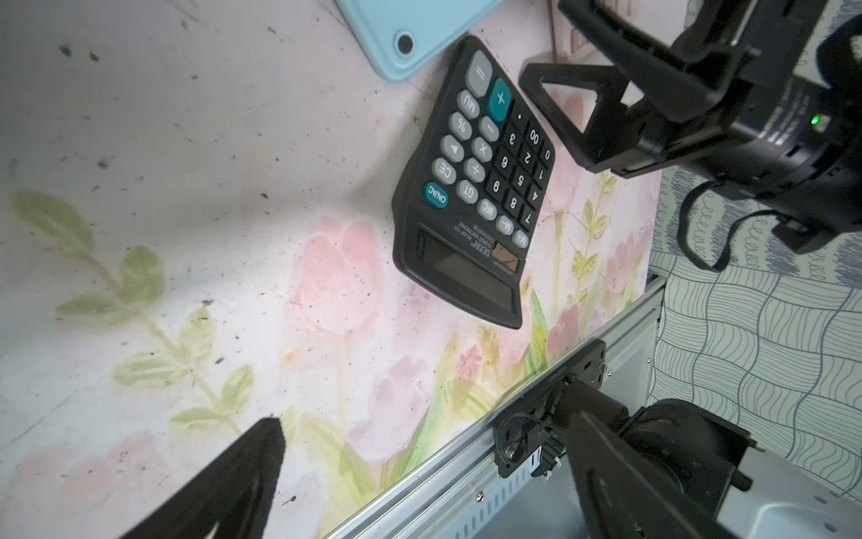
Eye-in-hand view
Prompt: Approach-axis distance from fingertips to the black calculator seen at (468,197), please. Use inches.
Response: Approx. 4.4 in

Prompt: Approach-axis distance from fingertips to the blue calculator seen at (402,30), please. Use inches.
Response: Approx. 4.6 in

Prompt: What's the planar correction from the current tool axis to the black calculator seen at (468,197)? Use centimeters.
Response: Right: 2.5 cm; up: 4.0 cm

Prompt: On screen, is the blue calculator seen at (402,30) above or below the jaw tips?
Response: Above

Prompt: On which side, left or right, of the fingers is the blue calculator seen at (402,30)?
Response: Left

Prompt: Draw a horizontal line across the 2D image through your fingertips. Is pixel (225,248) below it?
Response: No

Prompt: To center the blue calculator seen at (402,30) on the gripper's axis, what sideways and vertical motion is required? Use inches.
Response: Left: 0.4 in; up: 4.6 in

